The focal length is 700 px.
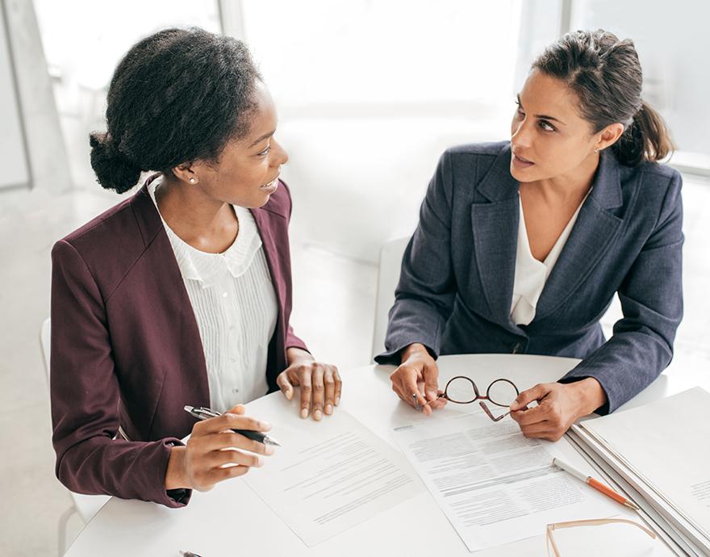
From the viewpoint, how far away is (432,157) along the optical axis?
137 inches

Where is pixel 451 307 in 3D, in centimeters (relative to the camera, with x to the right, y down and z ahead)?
(23, 7, 165)

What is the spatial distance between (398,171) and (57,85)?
263cm

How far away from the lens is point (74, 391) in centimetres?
112

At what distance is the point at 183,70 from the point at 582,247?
897 millimetres

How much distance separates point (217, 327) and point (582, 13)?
223 cm

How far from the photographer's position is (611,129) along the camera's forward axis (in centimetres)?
142

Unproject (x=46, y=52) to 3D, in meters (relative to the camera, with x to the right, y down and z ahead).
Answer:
(-1.96, -1.43, 4.43)

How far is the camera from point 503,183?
5.08 feet

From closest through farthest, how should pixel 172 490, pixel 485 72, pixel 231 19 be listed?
pixel 172 490
pixel 485 72
pixel 231 19

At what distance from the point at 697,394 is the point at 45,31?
443 centimetres

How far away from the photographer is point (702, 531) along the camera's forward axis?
950mm

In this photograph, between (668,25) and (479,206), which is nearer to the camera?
(479,206)

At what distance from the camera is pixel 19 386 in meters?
2.76

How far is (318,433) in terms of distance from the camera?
1.17 metres

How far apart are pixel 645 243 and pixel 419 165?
6.95 feet

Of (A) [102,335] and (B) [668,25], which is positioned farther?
(B) [668,25]

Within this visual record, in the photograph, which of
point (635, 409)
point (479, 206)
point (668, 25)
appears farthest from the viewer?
point (668, 25)

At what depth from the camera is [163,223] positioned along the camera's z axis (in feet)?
4.03

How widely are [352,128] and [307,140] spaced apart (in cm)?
30

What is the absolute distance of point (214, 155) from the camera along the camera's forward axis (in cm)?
119

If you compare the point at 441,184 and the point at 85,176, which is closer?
the point at 441,184

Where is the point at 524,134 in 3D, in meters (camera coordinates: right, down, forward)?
(0.35, -0.29, 1.42)
